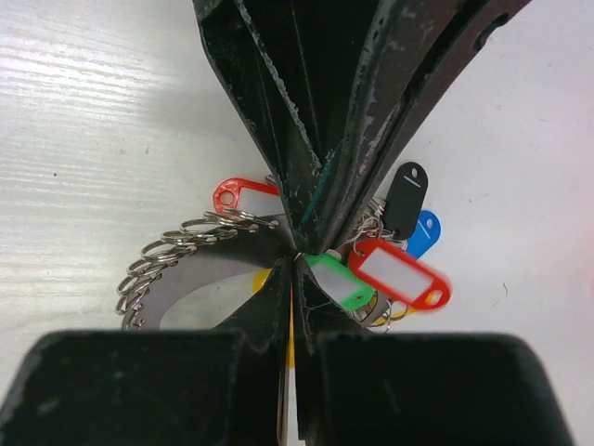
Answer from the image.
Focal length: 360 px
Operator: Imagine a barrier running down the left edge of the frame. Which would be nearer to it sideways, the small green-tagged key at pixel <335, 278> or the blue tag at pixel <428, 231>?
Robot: the small green-tagged key
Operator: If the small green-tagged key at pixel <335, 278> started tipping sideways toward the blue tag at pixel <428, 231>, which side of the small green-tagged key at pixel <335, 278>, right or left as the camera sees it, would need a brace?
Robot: right
